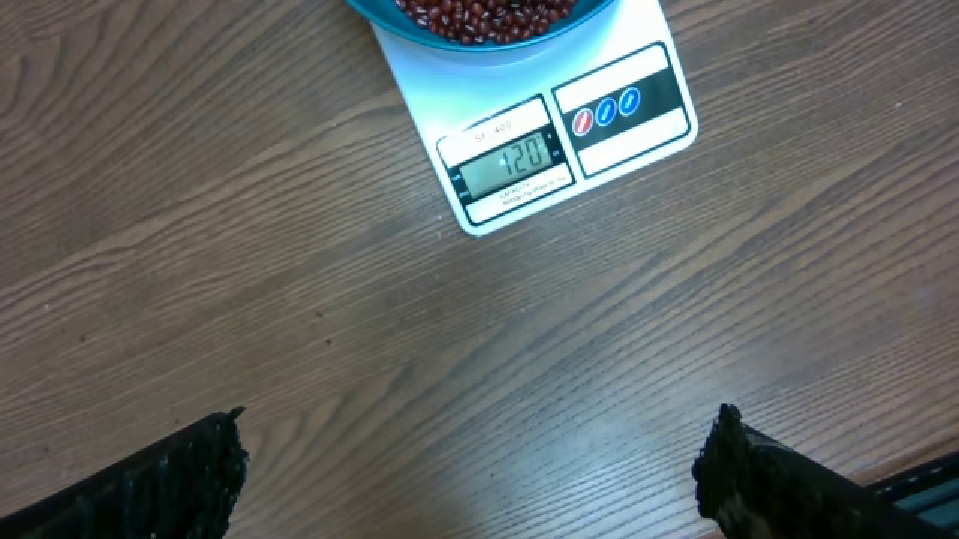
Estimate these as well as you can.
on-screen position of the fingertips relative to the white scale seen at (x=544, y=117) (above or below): below
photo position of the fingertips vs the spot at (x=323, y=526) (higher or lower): higher
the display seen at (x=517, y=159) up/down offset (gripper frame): 0.4 centimetres up
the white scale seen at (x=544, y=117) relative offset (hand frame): 3.7 centimetres right, 2.8 centimetres up, 22.2 centimetres forward
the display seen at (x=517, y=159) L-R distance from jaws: 2.2 centimetres right
